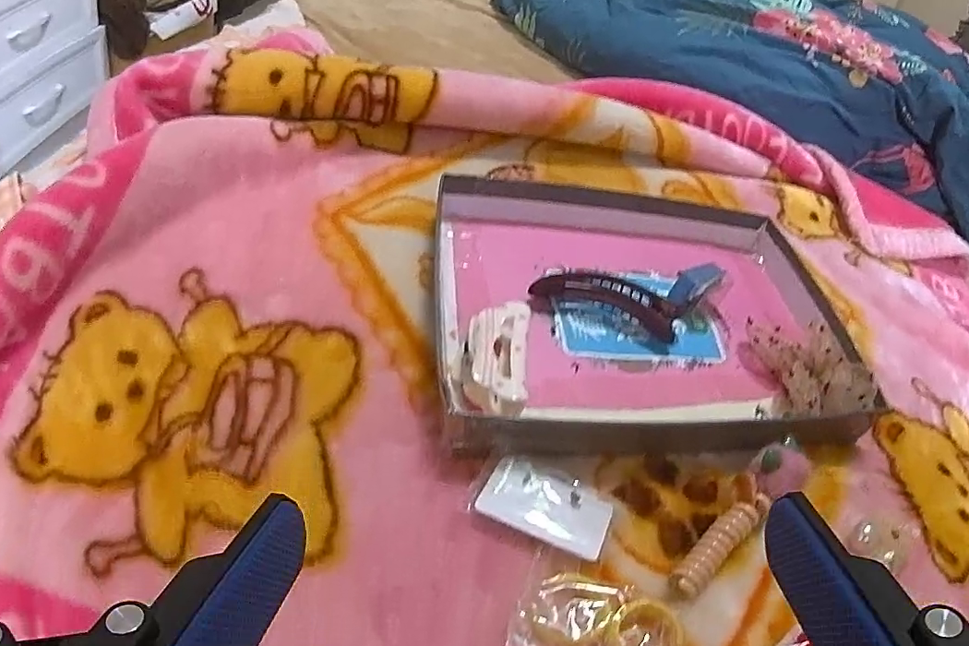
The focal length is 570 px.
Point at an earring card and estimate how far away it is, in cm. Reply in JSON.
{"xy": [544, 504], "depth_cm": 27.6}
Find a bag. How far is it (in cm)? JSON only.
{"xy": [607, 622], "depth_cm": 23.8}
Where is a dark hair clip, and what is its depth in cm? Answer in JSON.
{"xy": [607, 299], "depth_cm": 39.2}
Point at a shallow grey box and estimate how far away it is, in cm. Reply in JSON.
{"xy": [658, 433], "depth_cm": 30.3}
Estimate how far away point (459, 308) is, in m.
0.376
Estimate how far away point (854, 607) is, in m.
0.072
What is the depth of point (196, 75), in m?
0.397
